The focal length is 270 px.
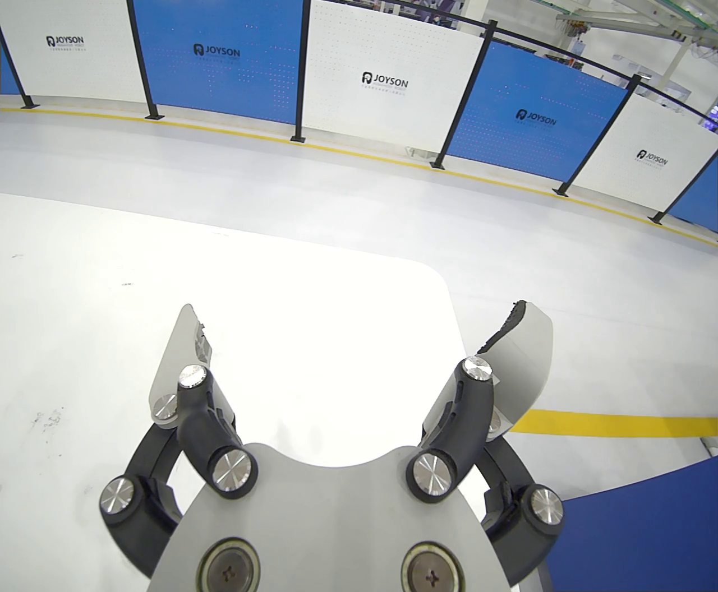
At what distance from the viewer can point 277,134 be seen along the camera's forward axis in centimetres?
248.6

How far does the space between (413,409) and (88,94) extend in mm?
3626

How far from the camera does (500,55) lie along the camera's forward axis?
6.266ft

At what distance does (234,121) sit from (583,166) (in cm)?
338.3

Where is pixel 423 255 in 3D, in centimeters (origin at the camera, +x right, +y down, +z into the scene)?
(50.1, -21.0, 157.2)

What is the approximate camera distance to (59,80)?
2.203 metres

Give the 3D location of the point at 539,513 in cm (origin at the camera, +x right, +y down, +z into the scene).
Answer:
(5.2, 5.6, 6.2)

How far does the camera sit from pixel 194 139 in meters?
2.185

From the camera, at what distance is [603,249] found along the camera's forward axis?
200.7 cm

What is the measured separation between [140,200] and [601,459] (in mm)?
2568

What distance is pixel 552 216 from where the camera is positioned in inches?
88.25

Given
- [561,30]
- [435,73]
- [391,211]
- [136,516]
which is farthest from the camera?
[561,30]

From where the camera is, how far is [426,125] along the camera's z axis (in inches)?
90.72

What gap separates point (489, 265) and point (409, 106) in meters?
1.579

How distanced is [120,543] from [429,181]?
2.599 m

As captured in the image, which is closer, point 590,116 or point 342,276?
point 342,276

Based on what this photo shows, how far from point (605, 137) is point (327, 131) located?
260.8cm

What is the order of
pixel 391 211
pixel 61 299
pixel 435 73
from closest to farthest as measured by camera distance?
pixel 61 299 → pixel 391 211 → pixel 435 73

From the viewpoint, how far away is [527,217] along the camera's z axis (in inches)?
84.22

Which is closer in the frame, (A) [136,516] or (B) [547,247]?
(A) [136,516]

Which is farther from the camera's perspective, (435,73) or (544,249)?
(435,73)

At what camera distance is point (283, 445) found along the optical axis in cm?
24.0

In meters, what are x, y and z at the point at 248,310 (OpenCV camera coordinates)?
(-0.110, 0.024, 0.334)
